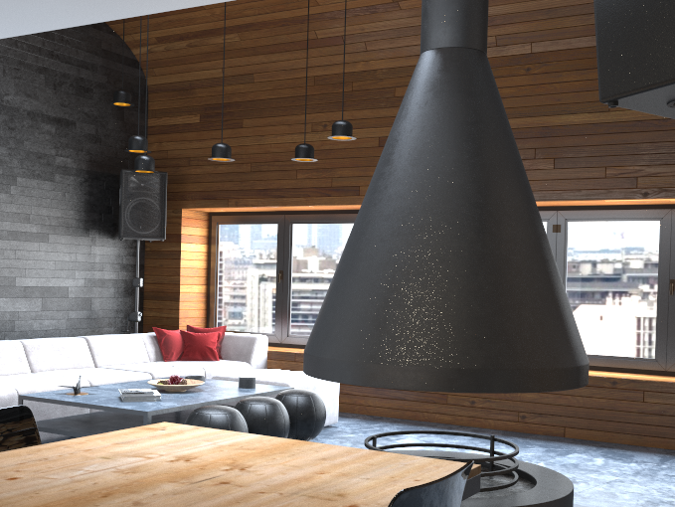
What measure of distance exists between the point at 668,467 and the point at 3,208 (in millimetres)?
5972

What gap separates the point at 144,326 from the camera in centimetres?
955

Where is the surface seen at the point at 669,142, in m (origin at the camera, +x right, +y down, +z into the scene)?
(2.59, -0.86, 6.91)

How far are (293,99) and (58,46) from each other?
2294 millimetres

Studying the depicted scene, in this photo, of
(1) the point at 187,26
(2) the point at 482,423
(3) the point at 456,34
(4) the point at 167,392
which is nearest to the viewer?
(3) the point at 456,34

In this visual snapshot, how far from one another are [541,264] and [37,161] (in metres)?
6.14

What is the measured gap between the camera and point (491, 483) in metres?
3.72

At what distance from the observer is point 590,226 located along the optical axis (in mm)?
7658

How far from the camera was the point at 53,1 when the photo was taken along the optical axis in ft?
10.9

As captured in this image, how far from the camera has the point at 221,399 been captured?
5834 millimetres

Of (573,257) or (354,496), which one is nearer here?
(354,496)

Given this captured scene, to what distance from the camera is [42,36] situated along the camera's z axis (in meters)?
8.39

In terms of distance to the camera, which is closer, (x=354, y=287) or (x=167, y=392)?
(x=354, y=287)

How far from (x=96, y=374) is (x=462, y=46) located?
14.8 ft

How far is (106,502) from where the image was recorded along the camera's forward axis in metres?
1.97

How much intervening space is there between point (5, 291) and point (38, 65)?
2140 millimetres

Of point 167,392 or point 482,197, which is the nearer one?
point 482,197

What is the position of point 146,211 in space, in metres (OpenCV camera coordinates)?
(-1.91, -0.42, 8.90)

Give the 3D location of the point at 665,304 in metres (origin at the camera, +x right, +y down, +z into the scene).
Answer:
(2.72, 0.43, 7.29)

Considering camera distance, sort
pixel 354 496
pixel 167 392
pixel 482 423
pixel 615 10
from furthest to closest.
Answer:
pixel 482 423 → pixel 167 392 → pixel 615 10 → pixel 354 496

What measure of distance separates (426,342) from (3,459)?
1.50m

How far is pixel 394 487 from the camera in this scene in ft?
7.18

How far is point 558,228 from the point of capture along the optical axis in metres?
7.77
